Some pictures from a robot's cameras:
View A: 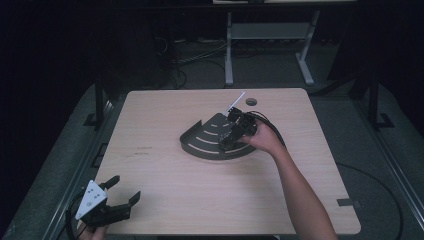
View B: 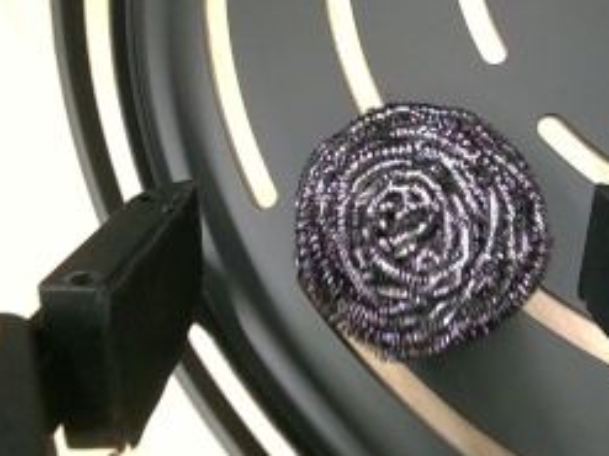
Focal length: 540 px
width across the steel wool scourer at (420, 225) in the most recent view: 5.7 centimetres
